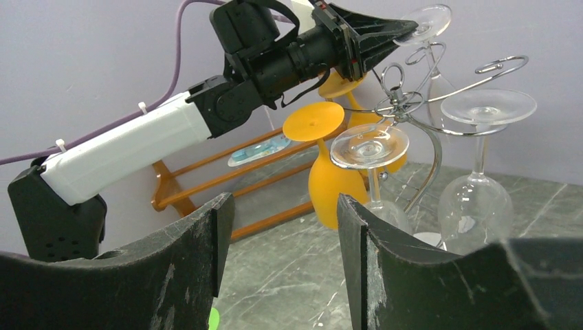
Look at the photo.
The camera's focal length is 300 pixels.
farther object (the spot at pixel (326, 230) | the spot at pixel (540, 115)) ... spot at pixel (326, 230)
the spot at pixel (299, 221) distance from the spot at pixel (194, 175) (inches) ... 11.9
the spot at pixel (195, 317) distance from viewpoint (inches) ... 3.7
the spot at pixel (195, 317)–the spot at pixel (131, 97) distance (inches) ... 30.0
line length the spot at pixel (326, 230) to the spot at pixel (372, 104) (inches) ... 12.7
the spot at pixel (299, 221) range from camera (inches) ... 28.2
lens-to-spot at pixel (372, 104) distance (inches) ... 28.7
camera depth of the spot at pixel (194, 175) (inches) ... 30.7
